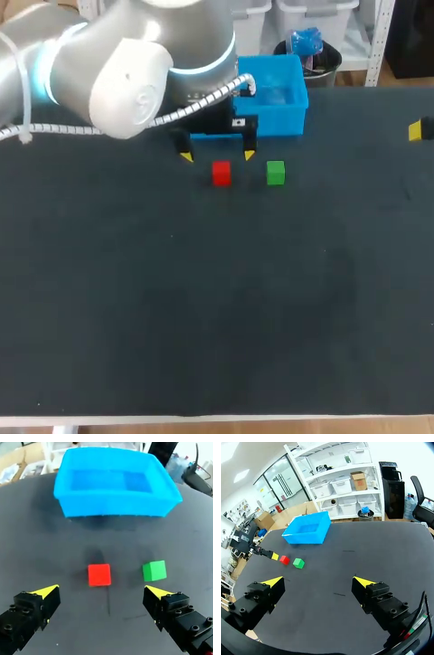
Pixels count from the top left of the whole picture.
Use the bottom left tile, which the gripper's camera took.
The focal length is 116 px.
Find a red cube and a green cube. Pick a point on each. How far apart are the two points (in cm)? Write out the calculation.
Red cube: pixel (99, 573), depth ≈ 15.9 cm
Green cube: pixel (155, 570), depth ≈ 16.7 cm
Offset in the image plane ≈ 8.8 cm
Depth offset = 16.7 − 15.9 = 0.8 cm
Straight-line distance = √(offset in the image plane² + depth offset²) = √(8.8² + 0.8²) = 8.8 cm
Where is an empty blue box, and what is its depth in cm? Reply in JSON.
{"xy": [116, 487], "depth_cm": 25.0}
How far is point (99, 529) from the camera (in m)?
0.21
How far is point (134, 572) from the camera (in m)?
0.19
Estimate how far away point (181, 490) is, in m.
0.29
